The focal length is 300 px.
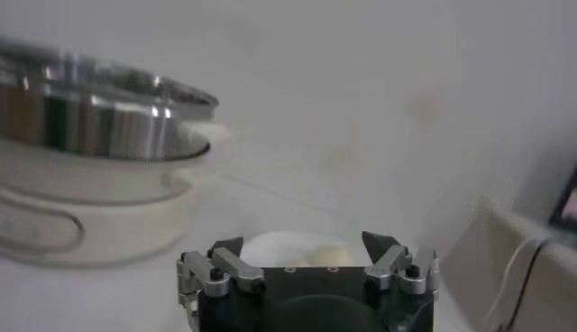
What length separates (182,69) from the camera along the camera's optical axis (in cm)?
75.5

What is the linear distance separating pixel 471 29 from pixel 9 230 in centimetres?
84.0

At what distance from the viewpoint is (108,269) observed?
13.10 inches

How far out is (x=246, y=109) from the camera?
0.749m

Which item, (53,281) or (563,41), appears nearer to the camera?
(53,281)

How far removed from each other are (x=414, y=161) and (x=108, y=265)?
63.3 centimetres

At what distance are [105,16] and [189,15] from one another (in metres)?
0.231

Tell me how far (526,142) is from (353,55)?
430 mm

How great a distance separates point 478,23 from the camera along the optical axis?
627 millimetres

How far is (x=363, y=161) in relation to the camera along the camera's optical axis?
0.722 meters

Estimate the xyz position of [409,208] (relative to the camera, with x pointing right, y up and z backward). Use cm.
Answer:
(29.0, -9.1, -72.3)

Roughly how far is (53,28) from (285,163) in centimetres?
71.9

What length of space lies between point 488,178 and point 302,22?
0.561m

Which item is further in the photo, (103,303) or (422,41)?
(422,41)

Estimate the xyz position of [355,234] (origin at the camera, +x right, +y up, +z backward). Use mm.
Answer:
(166, -160, -759)

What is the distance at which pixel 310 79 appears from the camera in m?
0.710

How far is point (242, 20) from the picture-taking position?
0.708 metres

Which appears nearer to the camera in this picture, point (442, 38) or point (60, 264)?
point (60, 264)

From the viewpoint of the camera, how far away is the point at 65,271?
304 mm

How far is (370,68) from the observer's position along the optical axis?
68.2 centimetres

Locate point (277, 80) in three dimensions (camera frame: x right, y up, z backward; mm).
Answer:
(-33, 221, -723)
